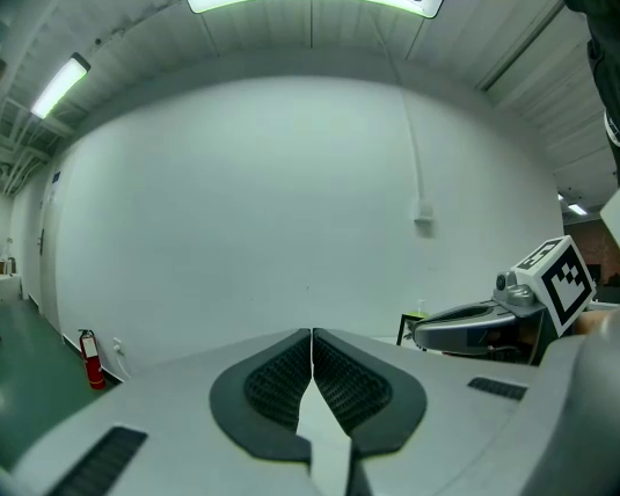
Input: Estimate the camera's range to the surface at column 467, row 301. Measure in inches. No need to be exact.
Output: Approx. 29 inches
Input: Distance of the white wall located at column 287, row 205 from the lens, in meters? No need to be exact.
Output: Approx. 0.77 meters
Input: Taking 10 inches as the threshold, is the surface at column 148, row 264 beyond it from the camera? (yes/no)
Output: Yes
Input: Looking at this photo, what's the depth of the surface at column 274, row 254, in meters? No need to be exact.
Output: Approx. 0.76 meters
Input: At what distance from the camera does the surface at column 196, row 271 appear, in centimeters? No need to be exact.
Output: Approx. 75 centimeters
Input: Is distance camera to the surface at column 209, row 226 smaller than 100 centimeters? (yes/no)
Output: Yes
